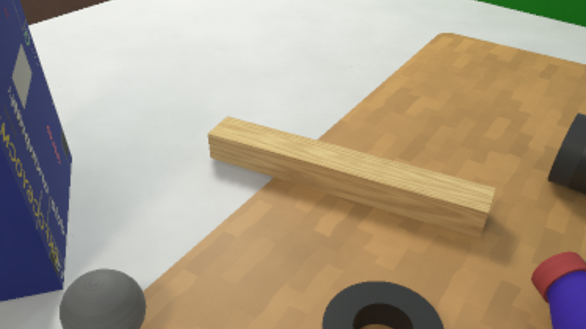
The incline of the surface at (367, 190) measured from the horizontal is 90 deg.
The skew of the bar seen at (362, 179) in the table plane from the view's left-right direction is 26 deg.
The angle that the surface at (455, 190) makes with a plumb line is 90 deg.
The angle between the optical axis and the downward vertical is 54 deg.
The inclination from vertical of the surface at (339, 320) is 90 deg.
